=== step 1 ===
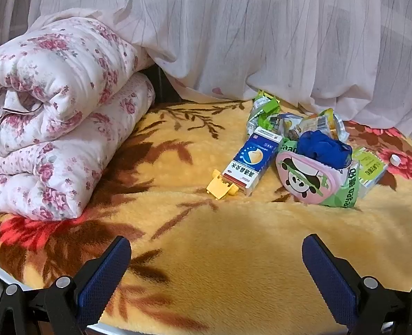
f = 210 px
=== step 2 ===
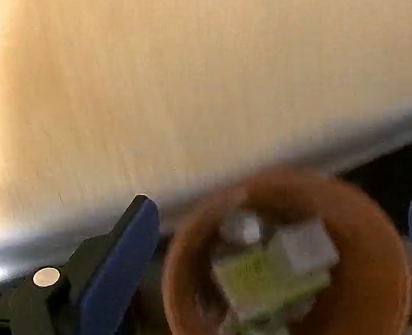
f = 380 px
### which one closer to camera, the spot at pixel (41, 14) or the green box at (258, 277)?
spot at pixel (41, 14)

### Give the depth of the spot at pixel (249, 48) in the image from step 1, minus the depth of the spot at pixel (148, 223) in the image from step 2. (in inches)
16.7

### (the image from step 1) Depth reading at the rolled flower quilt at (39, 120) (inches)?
9.5

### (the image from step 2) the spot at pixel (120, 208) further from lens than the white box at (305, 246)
no

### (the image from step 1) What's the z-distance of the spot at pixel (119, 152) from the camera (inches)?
17.2

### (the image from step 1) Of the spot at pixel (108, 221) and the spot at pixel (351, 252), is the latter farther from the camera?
no

